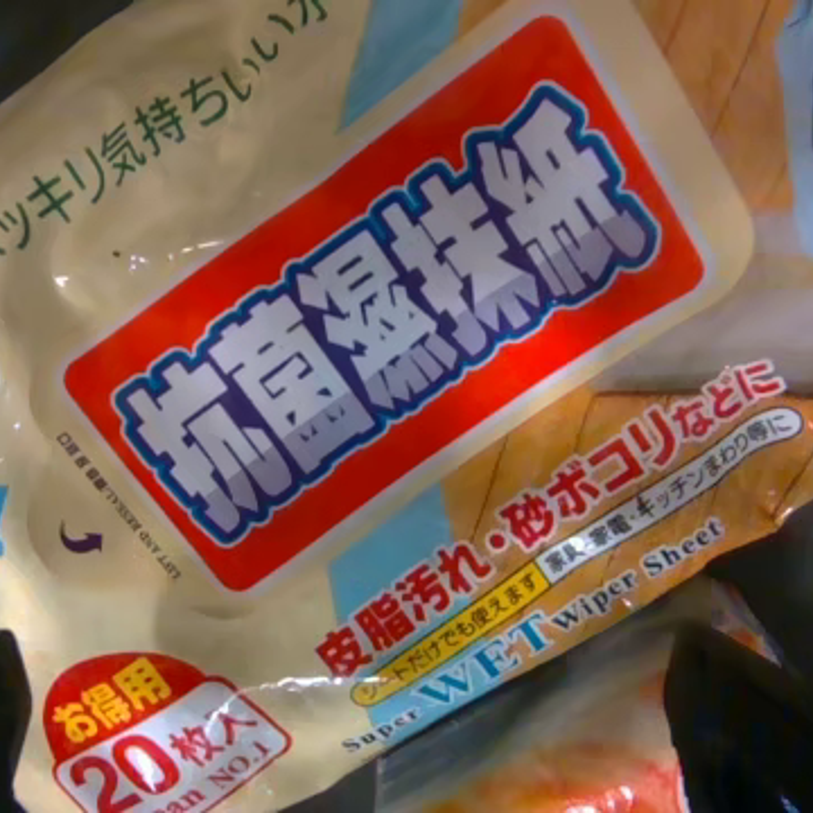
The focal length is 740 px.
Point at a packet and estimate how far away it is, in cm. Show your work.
Position in the image: (165, 409)
Edges: (65, 54), (474, 696)
Apparent span = √((474 − 65)² + (696 − 54)²) = 761 px
True span ≈ 11.5 cm
Distance = focal length × true span ÷ apparent span = 740 × 11.5 ÷ 761 = 11.2 cm
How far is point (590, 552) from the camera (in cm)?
11.0
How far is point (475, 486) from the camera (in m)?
0.11
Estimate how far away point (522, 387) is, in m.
0.10
